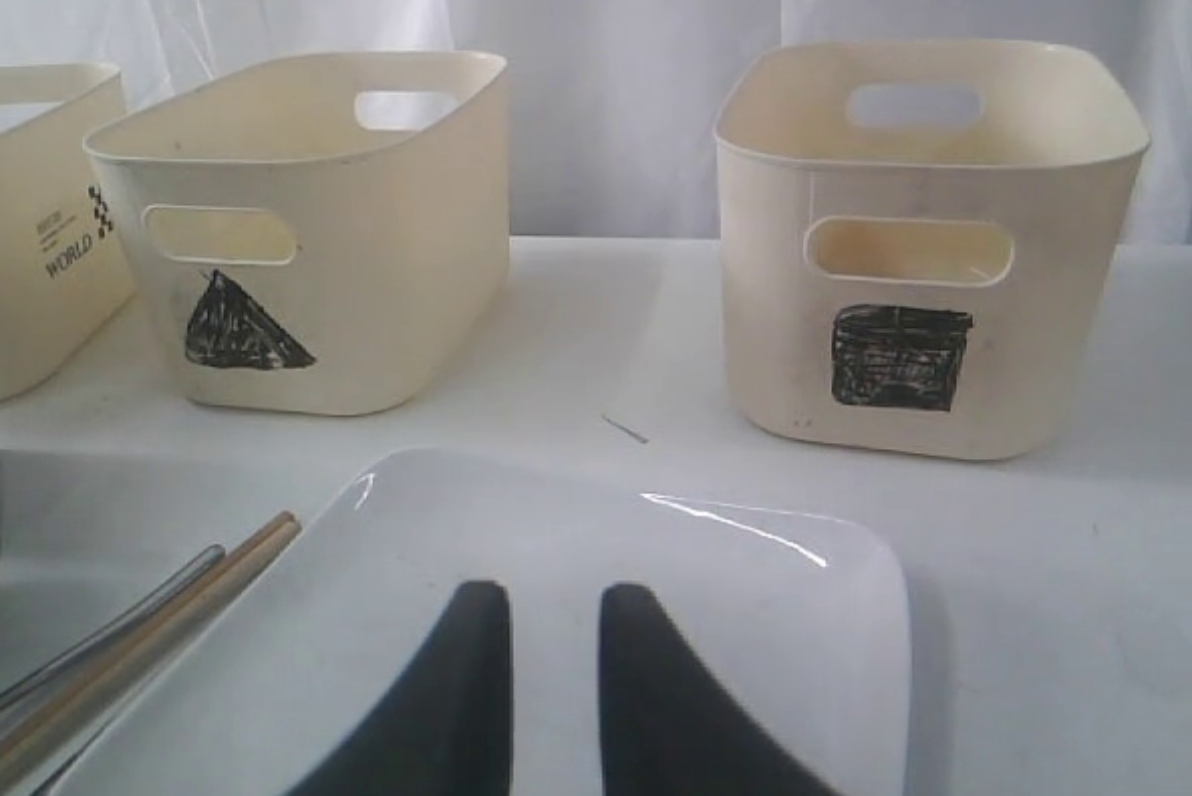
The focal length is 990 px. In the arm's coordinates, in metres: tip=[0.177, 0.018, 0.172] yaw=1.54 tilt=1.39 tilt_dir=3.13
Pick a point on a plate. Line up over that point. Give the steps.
Plate: at (506, 526)
Going straight down, the gripper lands: below the image
Gap right in the image ≈ -0.030 m
Gap up in the image ≈ 0.271 m
Image right, in the arm's axes = (cos(yaw), sin(yaw)) = (cos(1.54), sin(1.54)) = (0.031, 1.000)
Image up, in the arm's axes = (-sin(yaw), cos(yaw)) = (-1.000, 0.031)
Move = gap right * image right + gap up * image up = -0.030 * (0.031, 1.000) + 0.271 * (-1.000, 0.031) = (-0.272, -0.022) m
New position = tip + move = (0.177, 0.018) + (-0.272, -0.022) = (-0.095, -0.004) m
Distance to move = sqrt((-0.272)^2 + (-0.022)^2) = 0.273 m
Already lined up (within 0.02 m)? 0.273 >= 0.02, so no
